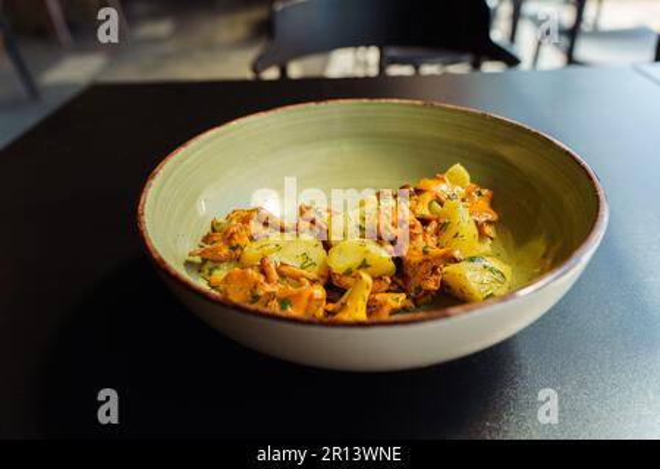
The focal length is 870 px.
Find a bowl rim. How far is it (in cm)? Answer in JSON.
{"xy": [396, 318], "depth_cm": 37.9}
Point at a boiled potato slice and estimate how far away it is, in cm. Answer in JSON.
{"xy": [288, 254], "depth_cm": 48.7}
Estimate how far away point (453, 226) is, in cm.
49.6
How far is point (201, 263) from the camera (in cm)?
49.9
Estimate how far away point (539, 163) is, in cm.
52.2
